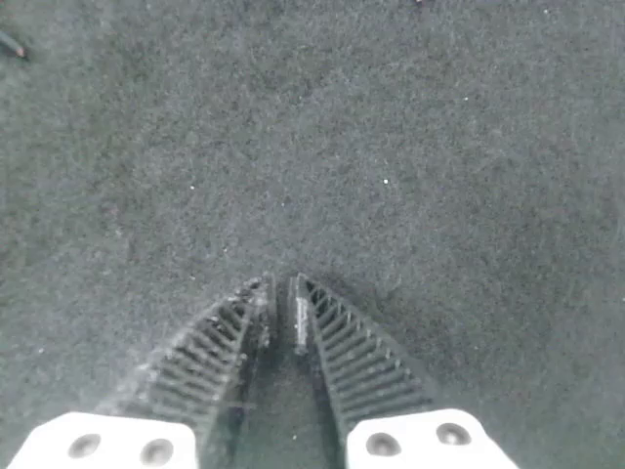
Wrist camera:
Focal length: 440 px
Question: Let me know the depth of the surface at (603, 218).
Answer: Approximately 153 mm.

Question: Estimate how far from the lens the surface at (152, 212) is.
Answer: It's 129 mm away.

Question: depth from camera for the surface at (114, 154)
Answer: 129 mm from the camera.

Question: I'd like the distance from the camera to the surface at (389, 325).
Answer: That's 139 mm.

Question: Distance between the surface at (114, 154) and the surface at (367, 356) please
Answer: They're about 91 mm apart.

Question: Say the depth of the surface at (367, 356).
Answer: Maybe 98 mm.

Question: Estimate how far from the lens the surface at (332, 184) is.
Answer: It's roughly 139 mm from the lens.

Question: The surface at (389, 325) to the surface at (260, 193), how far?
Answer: It's about 57 mm.

